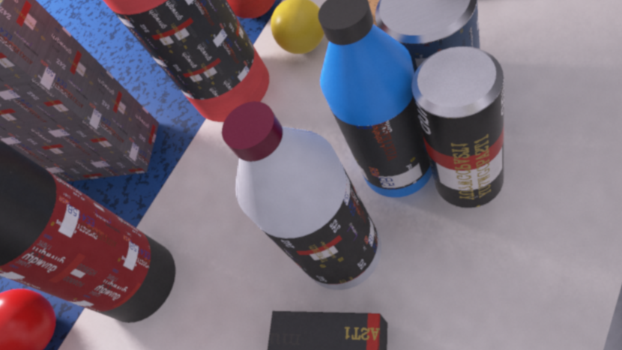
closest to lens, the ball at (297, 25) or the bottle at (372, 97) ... The bottle
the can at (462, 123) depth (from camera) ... 296 millimeters
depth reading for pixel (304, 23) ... 494 millimeters
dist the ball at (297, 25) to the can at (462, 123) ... 251 millimeters
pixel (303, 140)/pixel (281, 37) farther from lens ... Pixel (281, 37)
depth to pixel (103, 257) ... 373 millimeters
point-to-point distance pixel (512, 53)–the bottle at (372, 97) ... 211 millimeters
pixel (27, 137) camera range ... 482 millimeters
